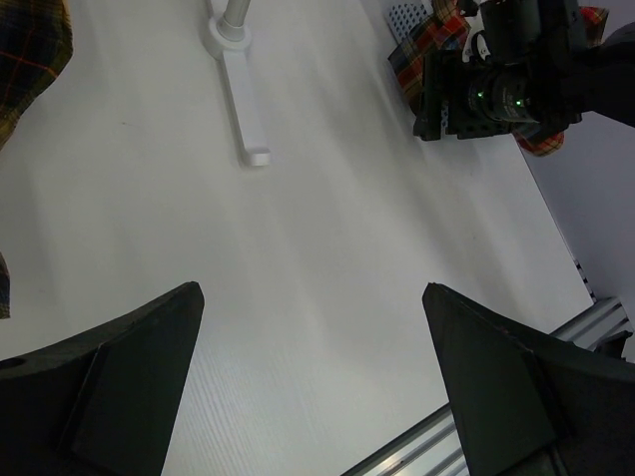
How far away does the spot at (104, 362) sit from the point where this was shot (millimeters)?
About 81 millimeters.
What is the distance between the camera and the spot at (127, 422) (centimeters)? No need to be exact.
Somewhere near 9 centimeters.
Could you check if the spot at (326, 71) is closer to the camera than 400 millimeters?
no
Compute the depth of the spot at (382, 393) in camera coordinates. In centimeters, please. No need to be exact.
Maybe 46 centimeters.
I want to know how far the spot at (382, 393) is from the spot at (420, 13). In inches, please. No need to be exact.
Close to 22 inches.
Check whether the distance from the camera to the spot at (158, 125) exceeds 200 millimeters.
yes
